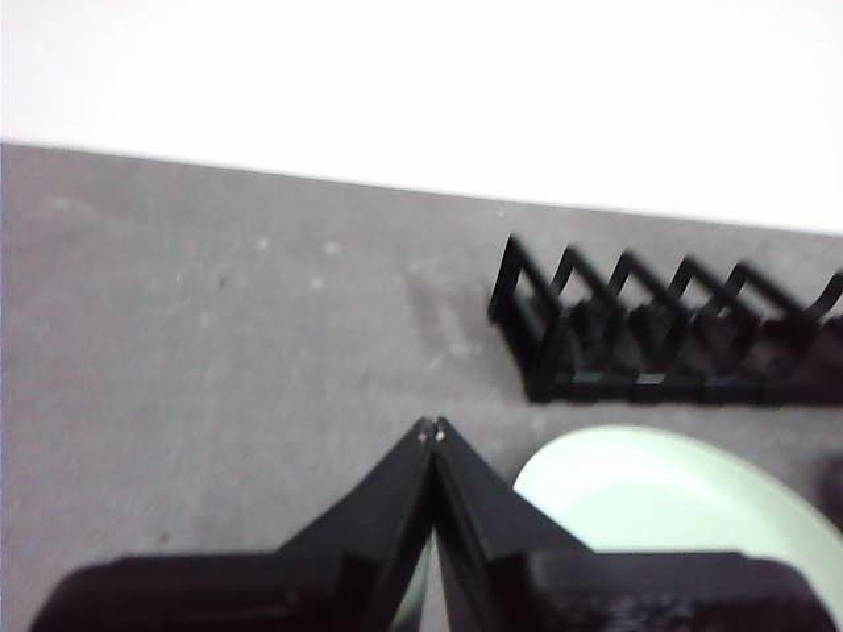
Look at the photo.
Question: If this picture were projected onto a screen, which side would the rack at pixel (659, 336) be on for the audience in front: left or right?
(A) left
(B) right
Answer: (B) right

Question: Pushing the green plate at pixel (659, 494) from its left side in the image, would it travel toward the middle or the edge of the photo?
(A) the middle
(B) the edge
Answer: (B) the edge

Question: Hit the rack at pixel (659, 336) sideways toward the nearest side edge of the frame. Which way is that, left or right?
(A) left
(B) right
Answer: (B) right

